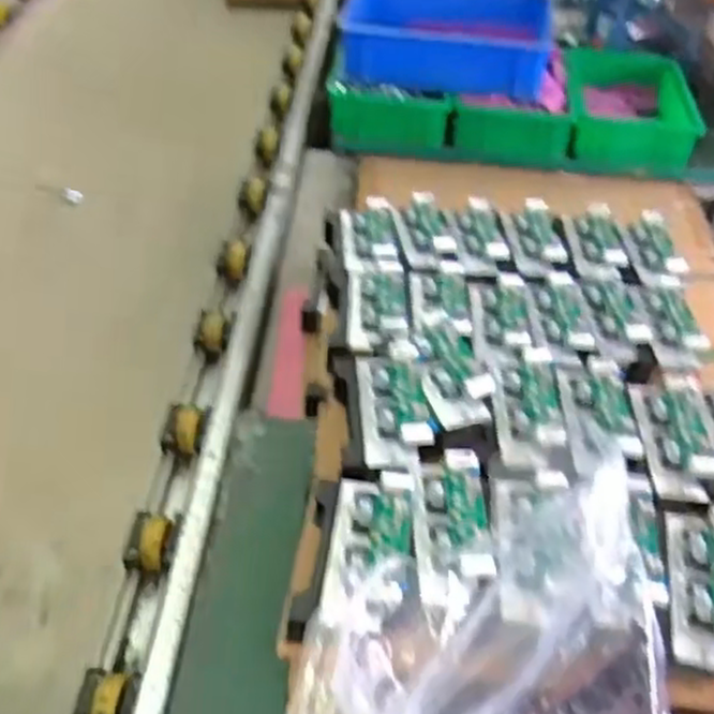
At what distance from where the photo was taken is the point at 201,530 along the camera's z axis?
0.724 meters

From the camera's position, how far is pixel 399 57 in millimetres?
1170

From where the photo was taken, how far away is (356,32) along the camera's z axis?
116.2 centimetres

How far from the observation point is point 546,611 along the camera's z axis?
542 millimetres

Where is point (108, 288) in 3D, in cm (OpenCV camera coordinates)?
(-33.7, -9.2, 114.6)

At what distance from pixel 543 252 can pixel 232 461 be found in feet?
1.387

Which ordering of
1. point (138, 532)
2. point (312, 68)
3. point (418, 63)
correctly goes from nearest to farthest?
point (138, 532) → point (418, 63) → point (312, 68)

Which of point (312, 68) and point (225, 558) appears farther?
point (312, 68)

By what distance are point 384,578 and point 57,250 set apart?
2.676 ft

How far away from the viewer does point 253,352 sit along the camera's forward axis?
3.045 ft

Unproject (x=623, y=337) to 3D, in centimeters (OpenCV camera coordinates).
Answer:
(27.0, -2.0, 84.4)

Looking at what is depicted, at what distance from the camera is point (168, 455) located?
84.4 centimetres

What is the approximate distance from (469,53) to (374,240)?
0.394 metres

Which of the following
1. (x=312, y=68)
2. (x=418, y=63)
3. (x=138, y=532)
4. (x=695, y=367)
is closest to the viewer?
(x=138, y=532)

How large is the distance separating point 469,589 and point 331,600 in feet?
0.311

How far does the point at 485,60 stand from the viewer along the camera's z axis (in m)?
1.160

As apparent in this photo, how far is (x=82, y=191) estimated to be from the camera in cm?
122.6

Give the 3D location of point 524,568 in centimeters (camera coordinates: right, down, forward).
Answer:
(12.1, 15.2, 59.5)

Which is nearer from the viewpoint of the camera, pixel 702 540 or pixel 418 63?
pixel 702 540

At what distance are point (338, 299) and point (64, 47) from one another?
967 mm

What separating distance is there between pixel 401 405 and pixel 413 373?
0.040m

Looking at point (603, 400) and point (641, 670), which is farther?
point (603, 400)

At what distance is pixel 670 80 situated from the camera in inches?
52.53
